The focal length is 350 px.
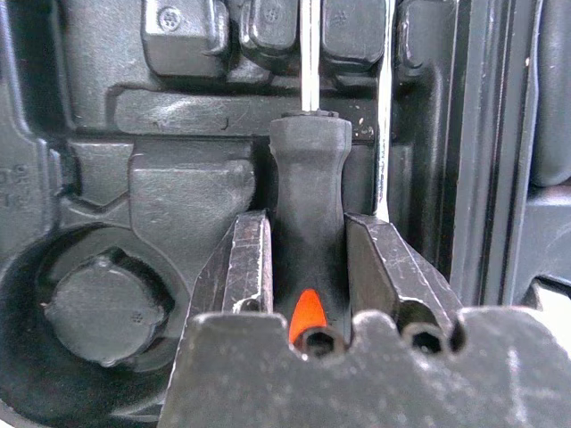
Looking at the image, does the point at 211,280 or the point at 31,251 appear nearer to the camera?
the point at 211,280

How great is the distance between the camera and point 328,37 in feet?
0.30

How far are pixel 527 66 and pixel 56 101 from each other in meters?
0.13

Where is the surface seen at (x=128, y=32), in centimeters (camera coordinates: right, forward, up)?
(-4.2, 9.7, 5.0)

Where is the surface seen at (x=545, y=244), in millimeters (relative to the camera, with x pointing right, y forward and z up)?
(81, 106, -10)

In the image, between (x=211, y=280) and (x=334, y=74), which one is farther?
(x=334, y=74)

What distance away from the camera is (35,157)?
3.67 inches

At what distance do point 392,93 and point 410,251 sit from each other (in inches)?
2.07

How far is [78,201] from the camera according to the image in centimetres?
9.8

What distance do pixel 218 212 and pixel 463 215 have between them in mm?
69

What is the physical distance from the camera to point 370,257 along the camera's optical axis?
0.07 metres

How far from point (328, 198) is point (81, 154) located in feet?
0.23

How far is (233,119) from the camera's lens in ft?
0.34

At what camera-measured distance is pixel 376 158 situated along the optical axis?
107 millimetres

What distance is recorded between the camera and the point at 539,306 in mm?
111

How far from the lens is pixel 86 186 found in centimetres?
10.0

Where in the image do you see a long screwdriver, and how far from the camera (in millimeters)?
(308, 223), 88 millimeters
